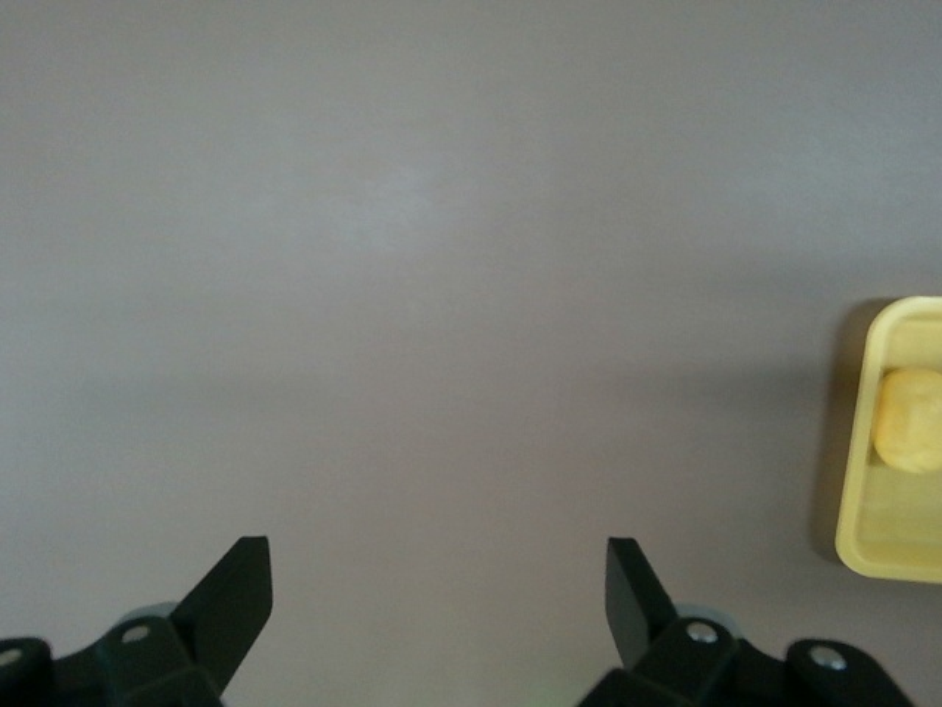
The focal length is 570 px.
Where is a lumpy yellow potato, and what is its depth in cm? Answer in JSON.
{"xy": [907, 420], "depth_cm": 48.6}
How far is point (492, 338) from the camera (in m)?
0.57
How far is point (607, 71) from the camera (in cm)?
49.8
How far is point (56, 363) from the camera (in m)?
0.66
